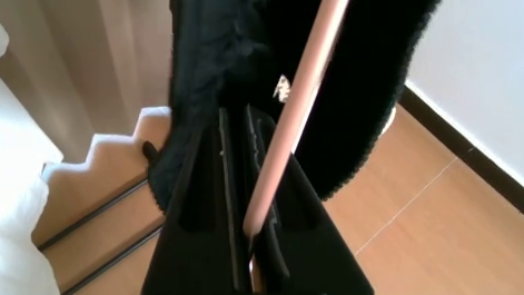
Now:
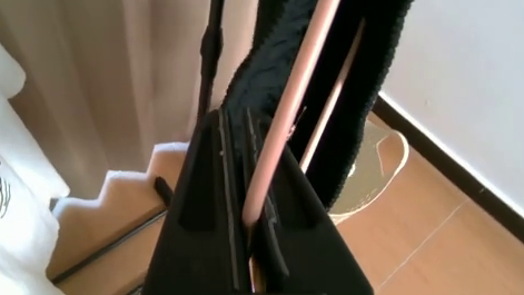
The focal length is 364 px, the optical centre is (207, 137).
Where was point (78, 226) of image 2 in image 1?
[66, 190]
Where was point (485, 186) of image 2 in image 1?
[474, 145]
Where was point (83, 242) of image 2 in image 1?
[73, 206]
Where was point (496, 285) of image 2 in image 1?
[478, 241]
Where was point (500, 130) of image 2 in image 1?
[490, 89]
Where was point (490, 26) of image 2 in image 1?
out of view
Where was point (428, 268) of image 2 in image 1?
[413, 226]
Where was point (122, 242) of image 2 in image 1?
[112, 205]
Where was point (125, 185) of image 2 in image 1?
[112, 148]
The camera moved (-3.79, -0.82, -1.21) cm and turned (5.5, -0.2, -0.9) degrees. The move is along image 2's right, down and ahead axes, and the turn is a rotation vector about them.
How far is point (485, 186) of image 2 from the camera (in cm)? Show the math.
In image 1: (474, 145)
Lens distortion: small
With the camera's turn undone = (474, 145) rotated by (-5.5, 0.2, 0.9) degrees = (477, 184)
Parallax in x = 477 - 485 = -8 px, too small to triangulate
Depth by eye ~ 134.8 cm
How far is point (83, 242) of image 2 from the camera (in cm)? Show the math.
In image 1: (73, 206)
Lens distortion: small
With the camera's turn undone = (73, 206) rotated by (-5.5, 0.2, 0.9) degrees = (70, 241)
Parallax in x = 70 - 83 = -13 px
Pixels from centre = 70 - 207 = -137 px
Depth = (focal length * move right - pixels from centre * move ahead) / parallax = (364 * (-3.79) - (-137) * (-1.21)) / (-13) = (-1379.56 - 165.77) / (-13) = -1545.33 / (-13) = 118.9 cm
